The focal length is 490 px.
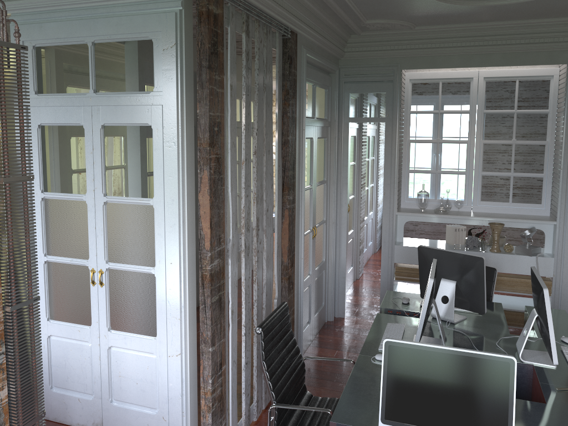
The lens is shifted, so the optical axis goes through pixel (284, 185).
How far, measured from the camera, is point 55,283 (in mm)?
3325

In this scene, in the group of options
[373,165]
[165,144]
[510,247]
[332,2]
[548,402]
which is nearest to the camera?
[548,402]

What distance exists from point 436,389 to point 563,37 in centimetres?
380

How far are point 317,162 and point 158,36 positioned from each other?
7.39 ft

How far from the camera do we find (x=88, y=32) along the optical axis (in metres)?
3.00

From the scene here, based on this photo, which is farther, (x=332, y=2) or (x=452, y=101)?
(x=452, y=101)

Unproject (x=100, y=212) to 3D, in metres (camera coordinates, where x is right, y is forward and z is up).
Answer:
(-1.17, 3.12, -0.17)

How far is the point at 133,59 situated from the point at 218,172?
3.06 feet

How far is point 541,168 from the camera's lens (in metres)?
4.94

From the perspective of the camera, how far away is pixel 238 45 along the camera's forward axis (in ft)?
18.0

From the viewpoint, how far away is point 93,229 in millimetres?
3154

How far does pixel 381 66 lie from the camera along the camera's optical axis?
197 inches

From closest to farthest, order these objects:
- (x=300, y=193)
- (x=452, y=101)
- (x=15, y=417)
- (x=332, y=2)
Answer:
(x=15, y=417) < (x=332, y=2) < (x=300, y=193) < (x=452, y=101)

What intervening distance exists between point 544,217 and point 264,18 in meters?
3.49

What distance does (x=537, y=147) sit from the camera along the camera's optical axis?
4930 millimetres

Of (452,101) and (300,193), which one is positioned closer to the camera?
(300,193)

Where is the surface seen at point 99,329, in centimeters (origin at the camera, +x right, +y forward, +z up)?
(-121, 322, -94)

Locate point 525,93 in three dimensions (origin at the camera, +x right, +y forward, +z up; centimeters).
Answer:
(242, 492, 92)

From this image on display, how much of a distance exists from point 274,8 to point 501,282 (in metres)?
3.49

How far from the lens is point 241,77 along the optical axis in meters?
6.35

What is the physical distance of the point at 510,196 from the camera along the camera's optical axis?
5.03 meters

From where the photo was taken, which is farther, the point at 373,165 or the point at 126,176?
the point at 373,165

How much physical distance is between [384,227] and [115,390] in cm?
303
